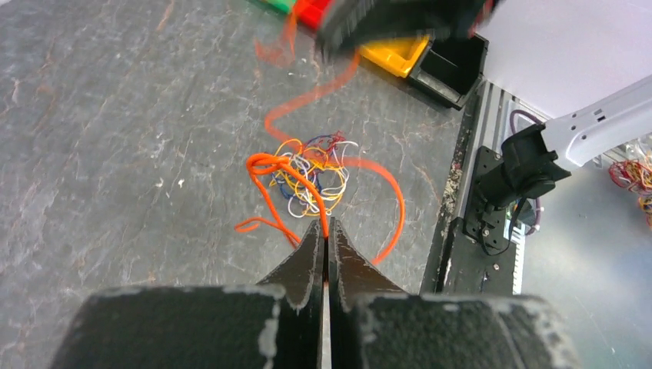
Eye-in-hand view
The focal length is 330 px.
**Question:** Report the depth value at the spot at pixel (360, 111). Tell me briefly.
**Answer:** Around 58.2 centimetres.

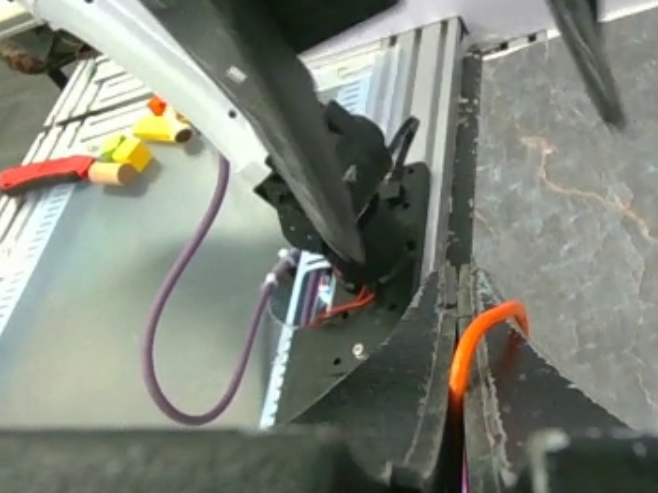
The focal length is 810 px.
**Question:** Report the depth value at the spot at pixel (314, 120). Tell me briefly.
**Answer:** Around 22.8 centimetres.

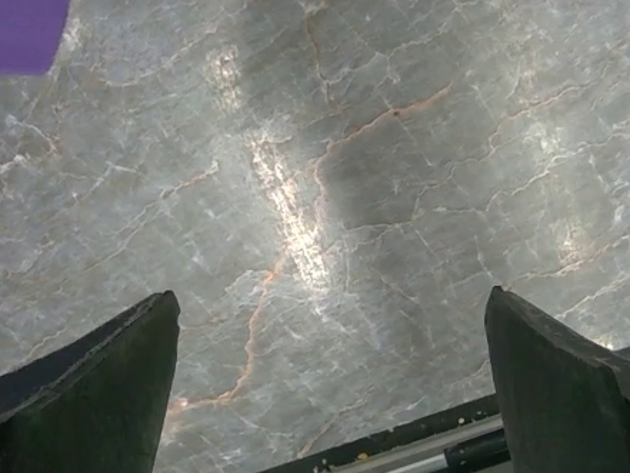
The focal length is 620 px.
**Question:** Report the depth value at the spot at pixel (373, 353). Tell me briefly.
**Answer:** Around 35.7 centimetres.

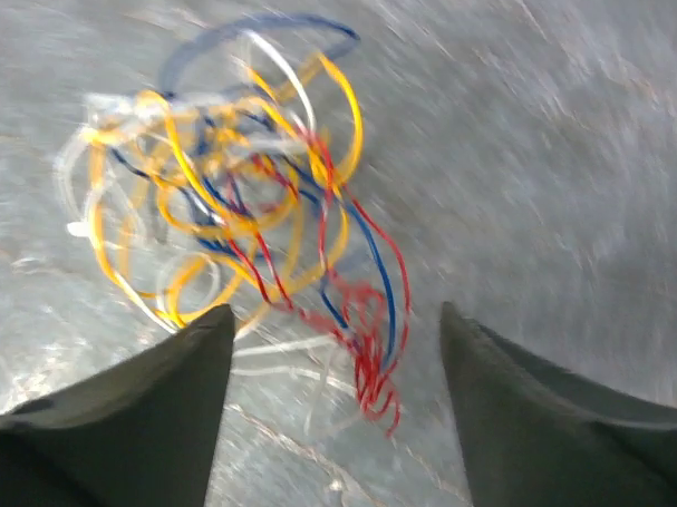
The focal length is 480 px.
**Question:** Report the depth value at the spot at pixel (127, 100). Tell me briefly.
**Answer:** Around 20.0 centimetres.

